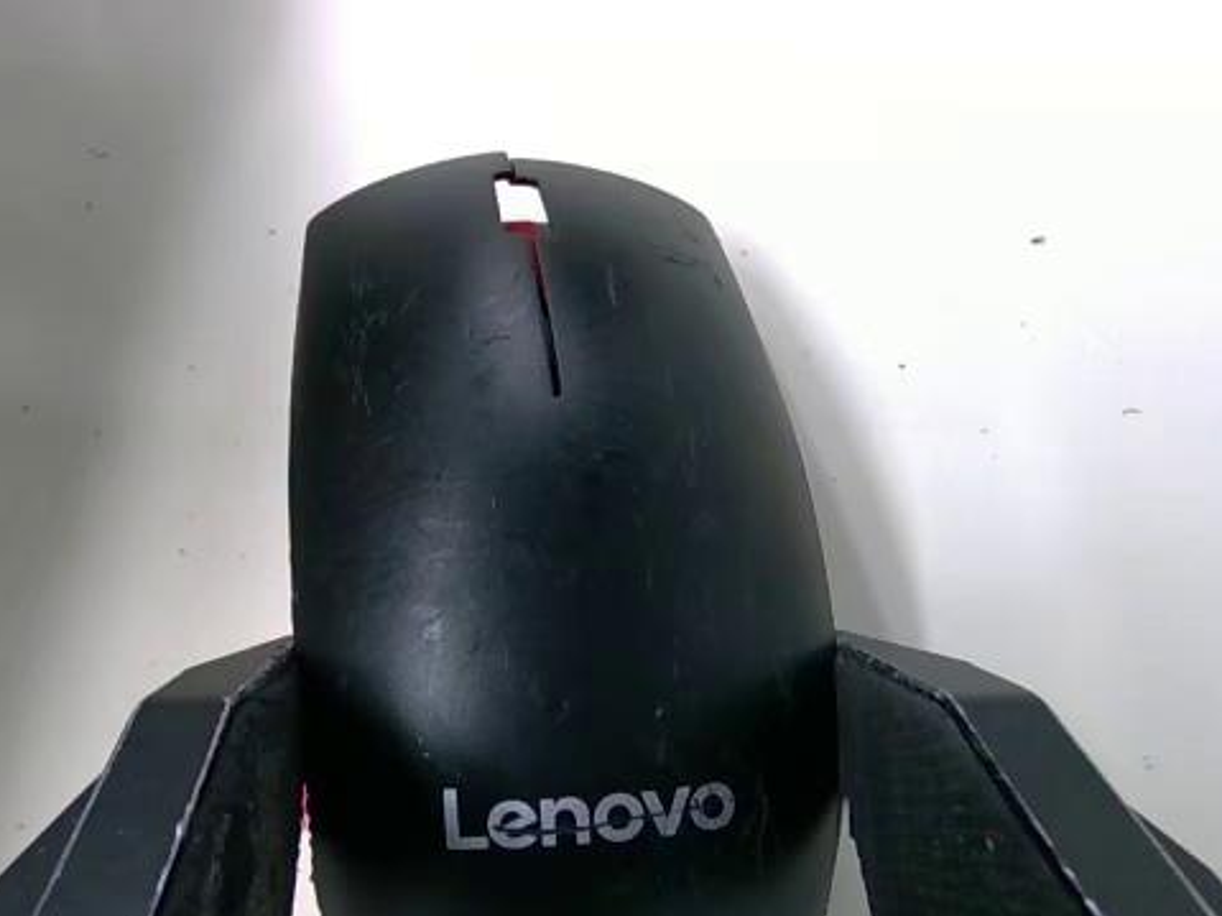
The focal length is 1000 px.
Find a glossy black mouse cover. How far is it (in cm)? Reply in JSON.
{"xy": [562, 611], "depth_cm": 8.9}
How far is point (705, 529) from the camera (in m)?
0.10
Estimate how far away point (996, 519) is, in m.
0.14
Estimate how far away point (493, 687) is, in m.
0.09
